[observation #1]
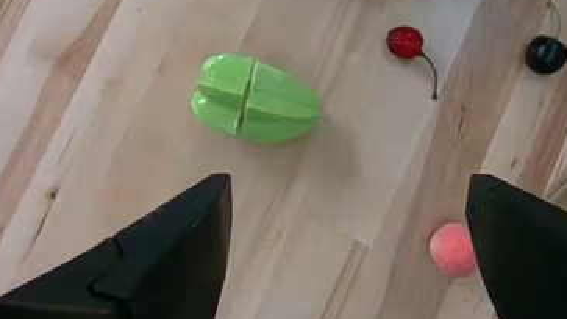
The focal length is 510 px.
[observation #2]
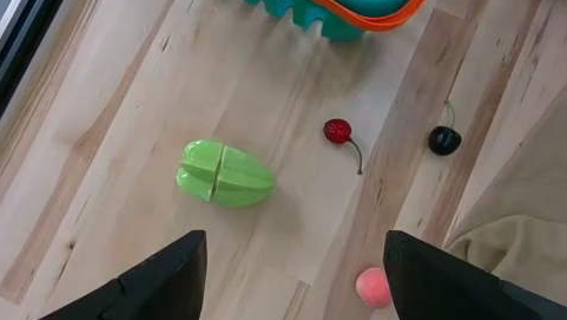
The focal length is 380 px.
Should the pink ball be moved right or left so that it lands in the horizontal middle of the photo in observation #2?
Left.
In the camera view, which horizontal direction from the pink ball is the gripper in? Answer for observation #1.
Left.
